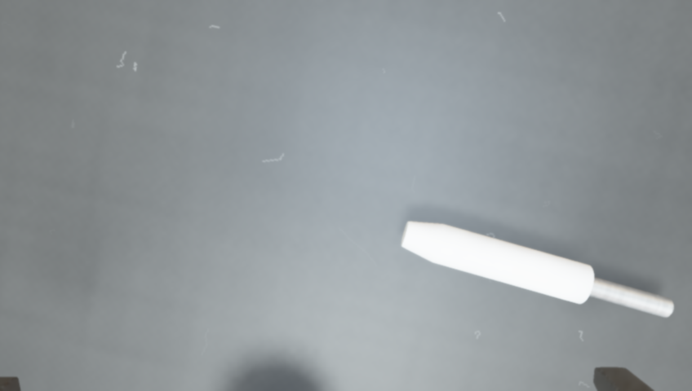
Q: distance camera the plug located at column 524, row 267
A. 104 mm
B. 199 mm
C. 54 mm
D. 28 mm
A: A
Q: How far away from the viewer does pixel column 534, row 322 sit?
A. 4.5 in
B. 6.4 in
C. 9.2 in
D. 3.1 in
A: A
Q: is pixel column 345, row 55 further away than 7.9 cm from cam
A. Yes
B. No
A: A
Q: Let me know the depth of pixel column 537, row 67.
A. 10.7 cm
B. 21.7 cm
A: A
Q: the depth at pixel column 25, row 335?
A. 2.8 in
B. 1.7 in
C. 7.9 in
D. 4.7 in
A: D
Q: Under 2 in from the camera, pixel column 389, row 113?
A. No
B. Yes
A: A
